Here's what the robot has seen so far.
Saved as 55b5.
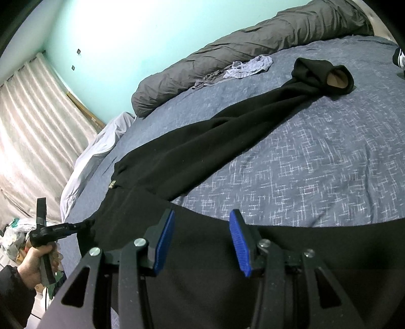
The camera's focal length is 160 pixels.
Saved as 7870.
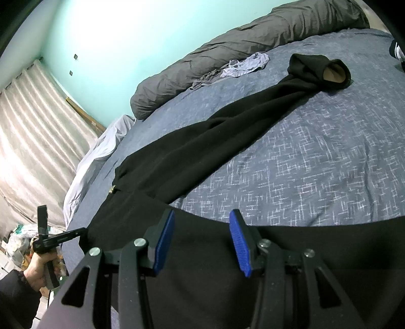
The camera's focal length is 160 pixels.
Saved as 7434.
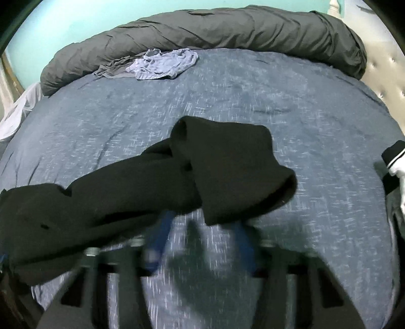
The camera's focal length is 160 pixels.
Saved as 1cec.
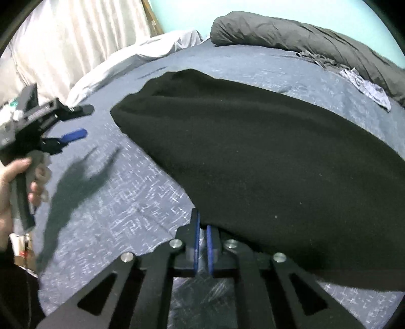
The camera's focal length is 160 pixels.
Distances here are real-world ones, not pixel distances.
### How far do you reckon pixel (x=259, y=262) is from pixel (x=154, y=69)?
Approximately 750 mm.

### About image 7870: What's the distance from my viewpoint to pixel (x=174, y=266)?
Approximately 151 mm.

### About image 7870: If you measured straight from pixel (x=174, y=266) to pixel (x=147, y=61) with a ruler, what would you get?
Approximately 1340 mm.

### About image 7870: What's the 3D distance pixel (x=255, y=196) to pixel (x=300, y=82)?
Approximately 218 mm.

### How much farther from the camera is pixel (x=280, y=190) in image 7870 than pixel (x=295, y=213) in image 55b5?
22 mm.

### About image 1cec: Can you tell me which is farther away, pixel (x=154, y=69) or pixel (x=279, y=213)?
Pixel (x=154, y=69).

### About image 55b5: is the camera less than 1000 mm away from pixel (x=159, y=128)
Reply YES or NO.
YES.

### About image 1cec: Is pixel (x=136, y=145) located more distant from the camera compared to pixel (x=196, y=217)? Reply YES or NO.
YES.

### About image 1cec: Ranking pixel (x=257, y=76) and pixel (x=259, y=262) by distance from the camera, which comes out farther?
Pixel (x=257, y=76).

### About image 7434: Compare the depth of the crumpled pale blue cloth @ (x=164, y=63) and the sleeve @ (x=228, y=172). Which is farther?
The crumpled pale blue cloth.

